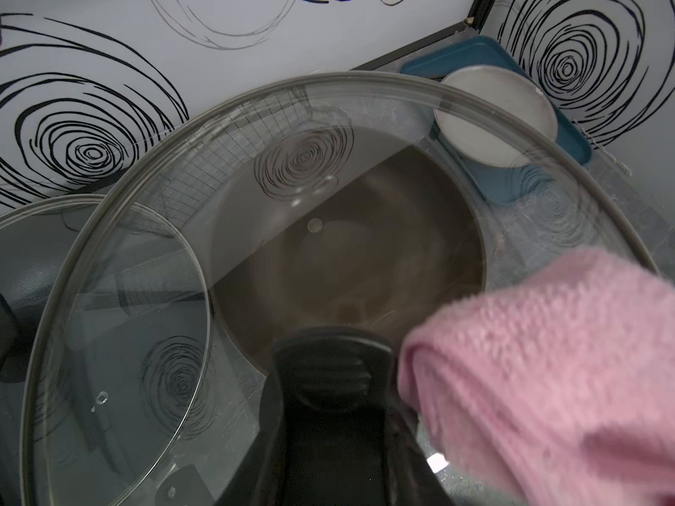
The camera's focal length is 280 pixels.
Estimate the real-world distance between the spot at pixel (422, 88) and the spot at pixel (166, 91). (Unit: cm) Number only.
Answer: 42.4
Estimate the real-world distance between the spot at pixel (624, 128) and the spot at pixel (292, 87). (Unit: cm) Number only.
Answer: 63.1
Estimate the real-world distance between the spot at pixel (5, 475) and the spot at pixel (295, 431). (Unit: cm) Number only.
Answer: 42.0
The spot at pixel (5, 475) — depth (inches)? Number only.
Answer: 11.2
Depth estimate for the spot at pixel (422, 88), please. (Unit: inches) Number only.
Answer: 5.9
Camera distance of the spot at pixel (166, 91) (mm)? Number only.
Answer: 417
